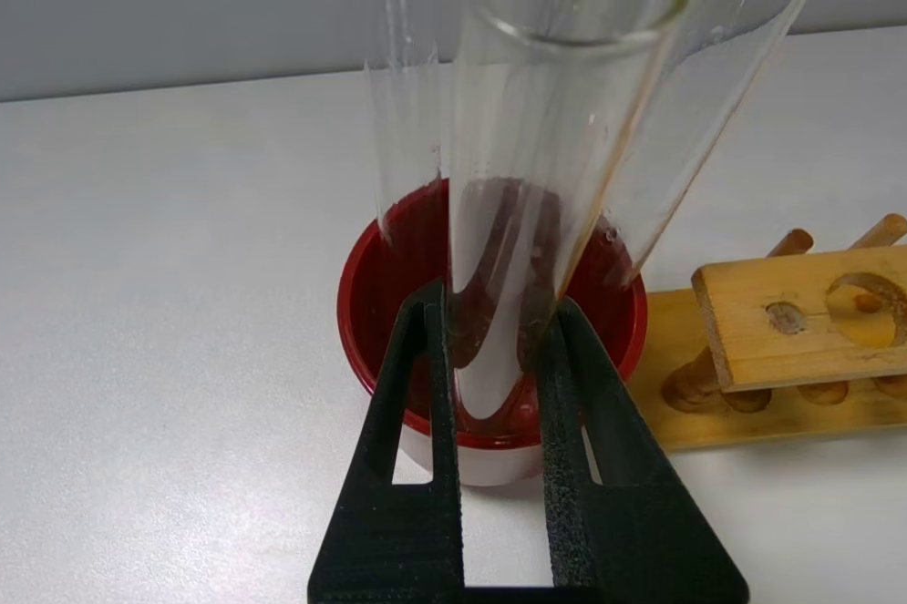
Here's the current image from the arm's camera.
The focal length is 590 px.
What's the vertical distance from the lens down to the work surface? 22.8 centimetres
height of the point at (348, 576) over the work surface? 15.3 centimetres
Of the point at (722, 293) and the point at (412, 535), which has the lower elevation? the point at (722, 293)
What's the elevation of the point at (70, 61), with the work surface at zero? 1.9 centimetres
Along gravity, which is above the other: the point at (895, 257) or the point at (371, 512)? the point at (371, 512)
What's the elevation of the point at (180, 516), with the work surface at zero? 0.0 centimetres
